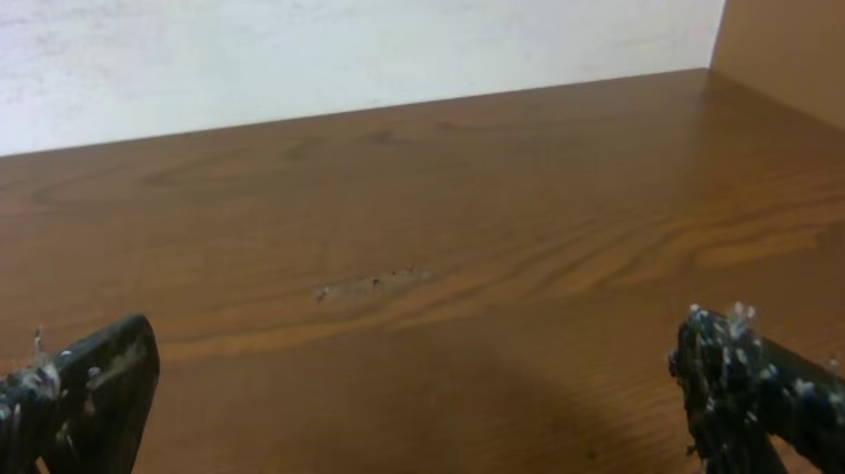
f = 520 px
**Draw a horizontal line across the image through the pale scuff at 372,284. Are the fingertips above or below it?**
In the image, the fingertips are below the pale scuff at 372,284.

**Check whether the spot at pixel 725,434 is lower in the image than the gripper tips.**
Yes.

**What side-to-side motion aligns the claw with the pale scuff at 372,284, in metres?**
My estimate is 0.025 metres to the left.

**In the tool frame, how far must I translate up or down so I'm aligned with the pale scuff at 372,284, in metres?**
It's 0.141 metres down.

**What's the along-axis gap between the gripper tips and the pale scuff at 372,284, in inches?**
About 8.9 inches along the axis.

